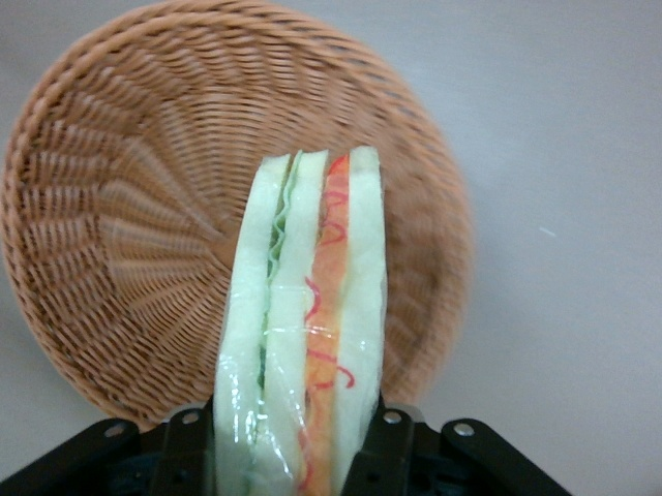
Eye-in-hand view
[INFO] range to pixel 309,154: 154 mm.
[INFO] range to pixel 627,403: 303 mm.
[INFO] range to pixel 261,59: 230 mm.
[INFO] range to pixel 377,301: 121 mm.
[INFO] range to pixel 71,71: 220 mm.
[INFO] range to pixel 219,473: 106 mm.
